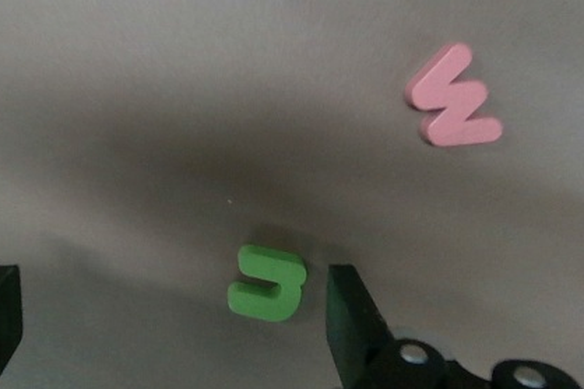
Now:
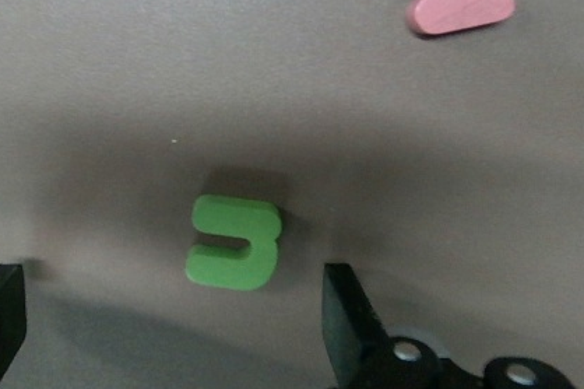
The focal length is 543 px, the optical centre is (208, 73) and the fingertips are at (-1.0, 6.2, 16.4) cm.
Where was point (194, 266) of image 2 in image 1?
[234, 299]
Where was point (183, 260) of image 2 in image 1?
[225, 292]
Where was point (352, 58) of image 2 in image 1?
[374, 152]
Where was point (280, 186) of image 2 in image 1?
[306, 243]
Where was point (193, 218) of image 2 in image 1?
[238, 263]
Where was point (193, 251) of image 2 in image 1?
[234, 286]
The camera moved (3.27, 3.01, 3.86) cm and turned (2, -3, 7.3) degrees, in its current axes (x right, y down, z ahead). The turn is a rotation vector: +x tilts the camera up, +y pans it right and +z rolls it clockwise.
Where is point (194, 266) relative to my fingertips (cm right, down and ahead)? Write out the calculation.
In image 1: (234, 299)
Lens distortion: small
Without the rotation = (234, 299) rotated by (-2, 3, -7.3) degrees = (294, 316)
Shift in x = 294 - 194 = 100 px
Pixels from centre = 294 - 208 = 86 px
Depth = (focal length × move right - pixels from centre × move ahead) / shift = (543 × 3.27 - 86 × 3.86) / 100 = (1775.61 - 331.96) / 100 = 1443.65 / 100 = 14.4 cm
Right of the camera = (x - centre x) × depth / focal length = (194 - 208) × 14.4 / 543 = -0.4 cm
Down from the camera = (y - centre y) × depth / focal length = (266 - 73) × 14.4 / 543 = 5.1 cm
From the fingertips = (right, down, depth) - fingertips = (-0.4, 5.1, 14.4) - (-1.0, 6.2, 16.4) = (0.6, -1.1, -2.0) cm
Between the fingers? maybe
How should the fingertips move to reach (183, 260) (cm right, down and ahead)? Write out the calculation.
In image 1: (225, 292)
Lens distortion: small
Without the rotation = (225, 292) rotated by (-2, 3, -7.3) degrees = (283, 309)
Shift in x = 283 - 183 = 100 px
Pixels from centre = 283 - 208 = 75 px
Depth = (focal length × move right - pixels from centre × move ahead) / shift = (543 × 3.27 - 75 × 3.86) / 100 = (1775.61 - 289.5) / 100 = 1486.11 / 100 = 14.9 cm
Right of the camera = (x - centre x) × depth / focal length = (183 - 208) × 14.9 / 543 = -0.7 cm
Down from the camera = (y - centre y) × depth / focal length = (260 - 73) × 14.9 / 543 = 5.1 cm
From the fingertips = (right, down, depth) - fingertips = (-0.7, 5.1, 14.9) - (-1.0, 6.2, 16.4) = (0.3, -1.1, -1.5) cm
Between the fingers? maybe
